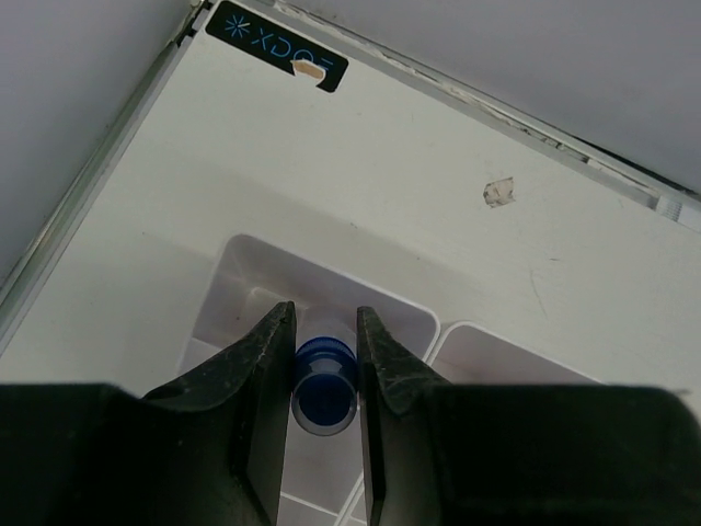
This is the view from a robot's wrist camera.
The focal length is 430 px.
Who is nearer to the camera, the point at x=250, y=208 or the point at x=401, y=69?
the point at x=250, y=208
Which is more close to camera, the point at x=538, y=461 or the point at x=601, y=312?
the point at x=538, y=461
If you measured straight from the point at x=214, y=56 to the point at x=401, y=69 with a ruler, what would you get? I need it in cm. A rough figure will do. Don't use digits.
fifteen centimetres
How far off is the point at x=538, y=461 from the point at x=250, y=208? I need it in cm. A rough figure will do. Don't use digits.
thirty centimetres
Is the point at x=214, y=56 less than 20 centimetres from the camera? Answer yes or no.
no
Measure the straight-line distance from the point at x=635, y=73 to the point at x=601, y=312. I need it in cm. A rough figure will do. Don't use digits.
eighteen centimetres
